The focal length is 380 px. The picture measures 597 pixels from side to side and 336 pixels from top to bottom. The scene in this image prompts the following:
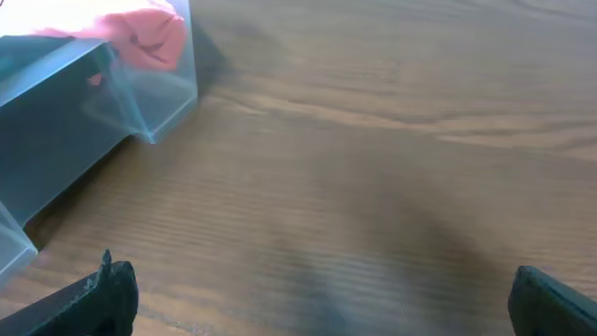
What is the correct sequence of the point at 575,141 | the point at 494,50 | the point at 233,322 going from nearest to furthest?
the point at 233,322 → the point at 575,141 → the point at 494,50

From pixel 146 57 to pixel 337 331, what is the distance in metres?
0.214

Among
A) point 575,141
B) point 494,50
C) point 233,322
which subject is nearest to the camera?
point 233,322

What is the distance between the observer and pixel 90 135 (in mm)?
257

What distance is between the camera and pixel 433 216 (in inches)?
10.09

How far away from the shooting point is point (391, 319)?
213 millimetres

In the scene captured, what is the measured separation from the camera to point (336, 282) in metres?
0.227

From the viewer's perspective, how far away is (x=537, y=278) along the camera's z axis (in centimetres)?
8.3

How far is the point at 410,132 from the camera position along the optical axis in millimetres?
308

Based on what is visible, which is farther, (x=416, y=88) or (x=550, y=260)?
(x=416, y=88)

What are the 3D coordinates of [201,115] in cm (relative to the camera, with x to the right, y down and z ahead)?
(-8.0, -4.4, 32.2)

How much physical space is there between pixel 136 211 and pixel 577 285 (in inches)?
11.21

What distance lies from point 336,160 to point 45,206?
20.2 centimetres

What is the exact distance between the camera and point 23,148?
0.217 m

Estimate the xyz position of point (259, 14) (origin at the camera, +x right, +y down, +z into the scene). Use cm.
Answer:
(-4.4, -17.5, 43.0)

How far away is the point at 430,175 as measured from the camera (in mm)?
279

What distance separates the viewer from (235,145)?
29.9 cm

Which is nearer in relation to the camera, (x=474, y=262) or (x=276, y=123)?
(x=474, y=262)

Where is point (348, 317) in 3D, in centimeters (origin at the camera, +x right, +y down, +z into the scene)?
(2.8, 8.4, 21.4)

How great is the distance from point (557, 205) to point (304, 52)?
0.260 metres

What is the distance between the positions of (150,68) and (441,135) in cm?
22.9

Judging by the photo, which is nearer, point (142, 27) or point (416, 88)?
point (142, 27)

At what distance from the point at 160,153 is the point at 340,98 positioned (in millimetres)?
156
